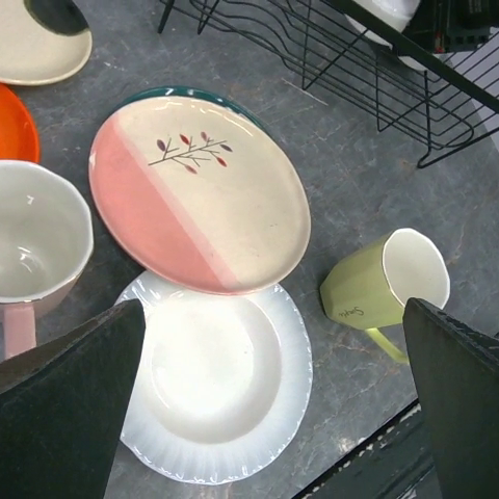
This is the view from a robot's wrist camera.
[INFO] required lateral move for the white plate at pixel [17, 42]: left
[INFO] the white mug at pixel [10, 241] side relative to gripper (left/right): left
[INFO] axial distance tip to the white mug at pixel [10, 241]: 5 inches
